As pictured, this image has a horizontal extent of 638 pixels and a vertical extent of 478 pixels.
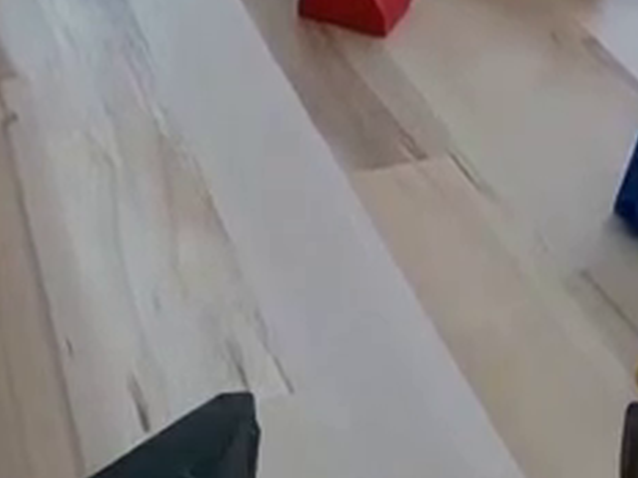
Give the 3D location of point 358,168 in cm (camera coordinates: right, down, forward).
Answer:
(1.4, -2.3, 29.5)

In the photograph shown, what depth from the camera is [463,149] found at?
12.01 inches

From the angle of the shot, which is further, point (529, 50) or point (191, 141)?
point (529, 50)

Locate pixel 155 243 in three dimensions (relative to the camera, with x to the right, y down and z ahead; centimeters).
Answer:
(-4.7, 0.1, 26.4)

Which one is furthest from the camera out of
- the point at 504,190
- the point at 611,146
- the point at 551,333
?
the point at 611,146

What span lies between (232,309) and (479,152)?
10.9 cm

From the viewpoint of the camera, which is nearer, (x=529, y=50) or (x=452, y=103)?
(x=452, y=103)

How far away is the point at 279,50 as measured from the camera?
345 millimetres

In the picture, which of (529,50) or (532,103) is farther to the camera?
(529,50)

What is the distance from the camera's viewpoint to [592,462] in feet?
0.70

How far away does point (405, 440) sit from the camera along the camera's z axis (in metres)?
0.22

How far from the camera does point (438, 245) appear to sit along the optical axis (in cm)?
26.9

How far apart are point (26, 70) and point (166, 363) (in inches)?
5.81

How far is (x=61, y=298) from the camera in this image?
246mm

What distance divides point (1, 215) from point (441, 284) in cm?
13.1

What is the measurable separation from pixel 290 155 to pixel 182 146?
0.04 meters

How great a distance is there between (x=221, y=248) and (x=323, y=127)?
69 millimetres

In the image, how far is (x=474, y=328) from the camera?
245 millimetres

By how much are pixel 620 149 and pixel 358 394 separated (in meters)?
0.14

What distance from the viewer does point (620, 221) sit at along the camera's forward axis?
0.28 meters

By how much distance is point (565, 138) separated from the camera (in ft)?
1.02

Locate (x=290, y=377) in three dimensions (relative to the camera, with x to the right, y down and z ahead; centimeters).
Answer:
(-0.7, 3.6, 22.9)

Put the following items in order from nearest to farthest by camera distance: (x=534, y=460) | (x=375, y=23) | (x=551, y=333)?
(x=534, y=460) → (x=551, y=333) → (x=375, y=23)
